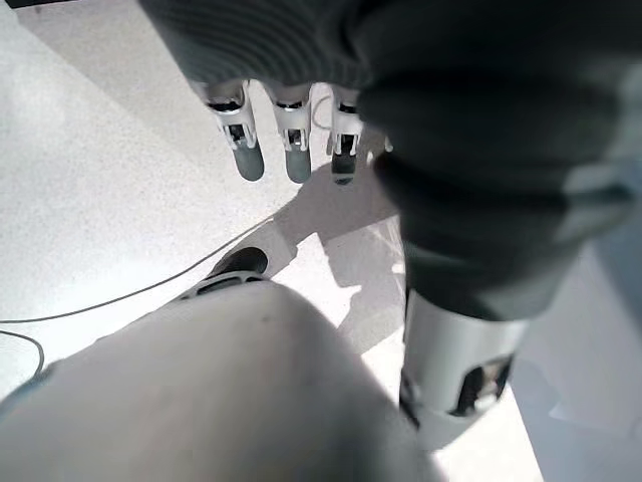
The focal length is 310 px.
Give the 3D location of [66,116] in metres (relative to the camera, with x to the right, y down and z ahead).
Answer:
(-0.469, -0.278, 0.586)

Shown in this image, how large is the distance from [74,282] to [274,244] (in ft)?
1.23

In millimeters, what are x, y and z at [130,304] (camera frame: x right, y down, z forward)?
(-356, 76, 596)

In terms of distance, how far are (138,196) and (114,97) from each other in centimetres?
19.5

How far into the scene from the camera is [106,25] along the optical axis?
609 millimetres

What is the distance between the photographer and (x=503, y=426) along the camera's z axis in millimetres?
788

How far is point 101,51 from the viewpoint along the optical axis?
0.61 metres

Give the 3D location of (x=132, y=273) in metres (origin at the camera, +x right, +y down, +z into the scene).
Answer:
(-0.355, 0.016, 0.601)

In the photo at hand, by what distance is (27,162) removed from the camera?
567 mm

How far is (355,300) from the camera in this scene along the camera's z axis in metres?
0.71

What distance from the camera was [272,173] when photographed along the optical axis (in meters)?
0.68

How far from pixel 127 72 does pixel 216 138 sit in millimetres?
200

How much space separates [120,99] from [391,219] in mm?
614

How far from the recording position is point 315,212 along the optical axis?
2.284ft

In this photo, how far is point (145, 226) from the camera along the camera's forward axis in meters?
0.61

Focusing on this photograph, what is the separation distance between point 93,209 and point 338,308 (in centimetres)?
52.8

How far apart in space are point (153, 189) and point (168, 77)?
0.759 feet

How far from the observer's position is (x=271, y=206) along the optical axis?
0.68 metres
